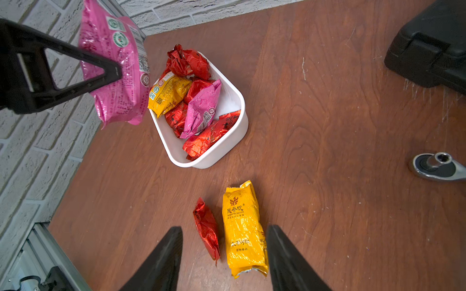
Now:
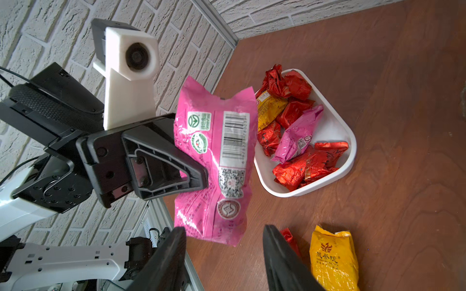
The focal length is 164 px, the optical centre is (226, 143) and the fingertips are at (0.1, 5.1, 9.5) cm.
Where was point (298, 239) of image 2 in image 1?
[213, 208]
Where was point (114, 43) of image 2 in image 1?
out of view
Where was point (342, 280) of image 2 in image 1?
[248, 224]
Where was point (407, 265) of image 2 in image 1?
[290, 192]
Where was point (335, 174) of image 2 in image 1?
[231, 130]
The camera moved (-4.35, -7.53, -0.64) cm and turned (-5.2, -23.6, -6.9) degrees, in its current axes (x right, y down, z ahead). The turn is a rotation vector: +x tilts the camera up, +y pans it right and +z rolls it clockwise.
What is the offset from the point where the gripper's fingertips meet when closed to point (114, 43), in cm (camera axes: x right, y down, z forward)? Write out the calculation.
Same point in image 1: out of view, so can't triangulate
Depth by eye ≈ 12.2 cm
Right of the camera ≈ -8.3 cm
Down from the camera ≈ -7.0 cm
From the fingertips = (right, down, depth) − fingertips = (-8.3, -7.0, 12.2) − (0.1, 5.1, 9.5) = (-8.4, -12.1, 2.7) cm
Between the fingers? no
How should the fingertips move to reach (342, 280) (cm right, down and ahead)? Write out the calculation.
Same point in image 1: (248, 224)
Lens distortion: small
With the camera's turn undone = (248, 224) rotated by (5.2, 23.6, 6.9) degrees = (312, 222)
Disparity in y = 222 − 280 = -58 px
Pixels from centre = 222 − 143 = 79 px
Depth = (focal length × move down − pixels from centre × move ahead) / disparity = (164 × (-7.53) − 79 × (-0.64)) / (-58) = (-1234.92 − (-50.56)) / (-58) = -1184.36 / (-58) = 20.4 cm
Right of the camera ≈ 14.6 cm
Down from the camera ≈ 16.0 cm
From the fingertips = (right, down, depth) − fingertips = (14.6, 16.0, 20.4) − (0.1, 5.1, 9.5) = (14.5, 10.9, 10.9) cm
Between the fingers? no
